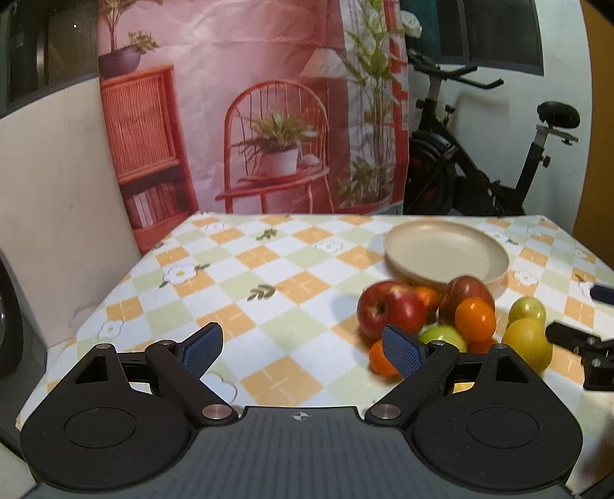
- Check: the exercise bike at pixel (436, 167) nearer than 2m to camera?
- yes
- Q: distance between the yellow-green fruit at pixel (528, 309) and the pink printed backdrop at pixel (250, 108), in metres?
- 0.874m
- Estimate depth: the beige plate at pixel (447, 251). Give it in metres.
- 0.410m
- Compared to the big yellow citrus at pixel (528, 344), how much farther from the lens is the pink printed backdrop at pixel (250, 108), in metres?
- 0.613m
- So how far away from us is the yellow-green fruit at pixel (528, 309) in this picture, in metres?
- 0.233m
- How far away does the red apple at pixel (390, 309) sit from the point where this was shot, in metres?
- 0.251m
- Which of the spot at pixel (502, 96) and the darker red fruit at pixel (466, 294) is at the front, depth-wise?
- the darker red fruit at pixel (466, 294)
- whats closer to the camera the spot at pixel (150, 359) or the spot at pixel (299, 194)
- the spot at pixel (150, 359)
